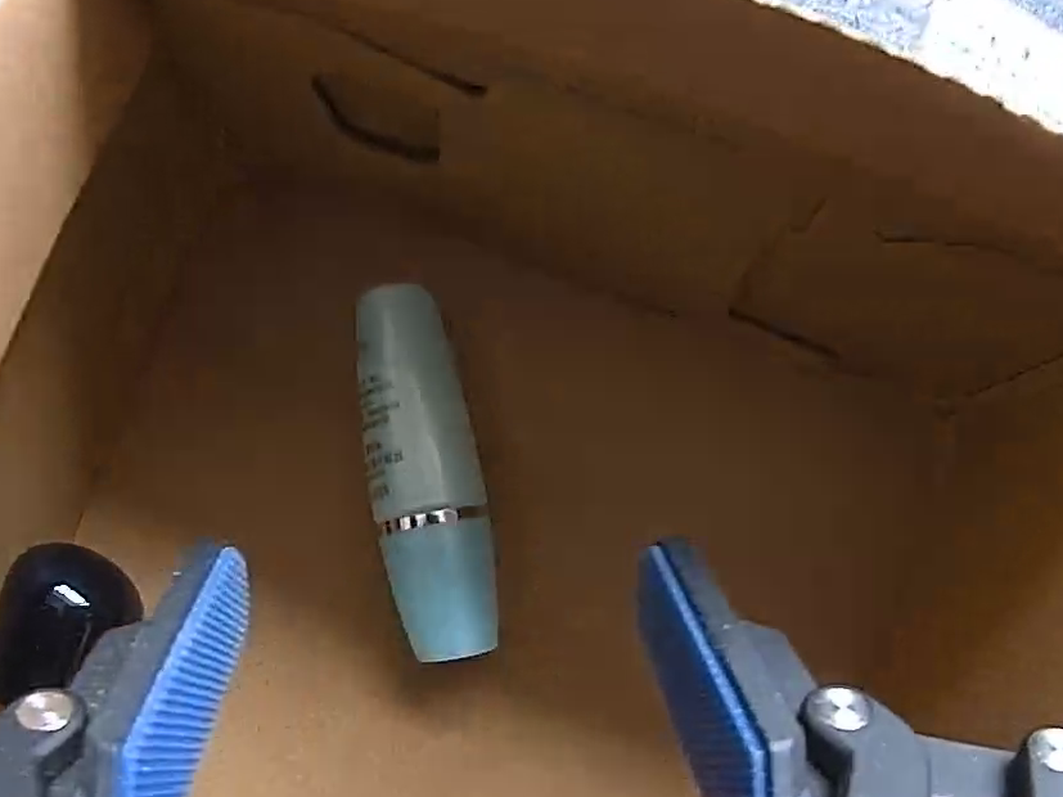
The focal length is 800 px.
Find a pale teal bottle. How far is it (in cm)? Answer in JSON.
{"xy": [423, 471], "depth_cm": 16.8}
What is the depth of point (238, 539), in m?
0.191
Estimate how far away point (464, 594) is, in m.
0.163
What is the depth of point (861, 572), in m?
0.173
